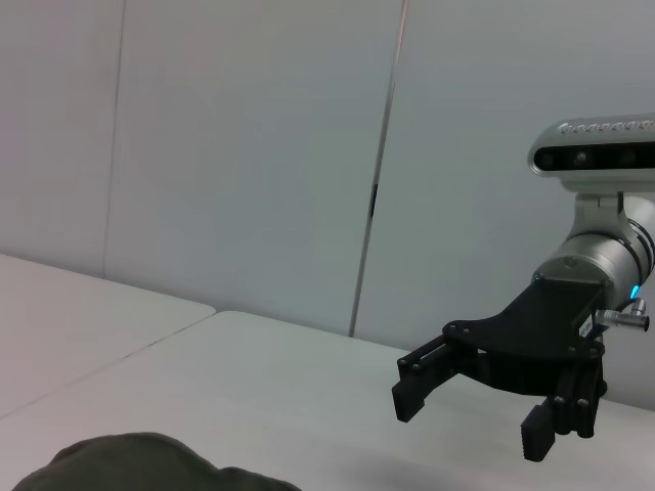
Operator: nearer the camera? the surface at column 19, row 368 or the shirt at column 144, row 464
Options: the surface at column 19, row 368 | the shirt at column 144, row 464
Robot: the shirt at column 144, row 464
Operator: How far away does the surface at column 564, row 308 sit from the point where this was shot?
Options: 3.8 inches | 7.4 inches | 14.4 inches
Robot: 14.4 inches
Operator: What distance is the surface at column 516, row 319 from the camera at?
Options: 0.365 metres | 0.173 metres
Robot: 0.365 metres
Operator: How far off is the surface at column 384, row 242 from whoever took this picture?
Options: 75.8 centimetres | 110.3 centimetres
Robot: 75.8 centimetres
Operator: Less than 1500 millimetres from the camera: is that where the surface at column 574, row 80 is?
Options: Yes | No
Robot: Yes
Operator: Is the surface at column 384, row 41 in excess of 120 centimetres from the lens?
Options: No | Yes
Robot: No
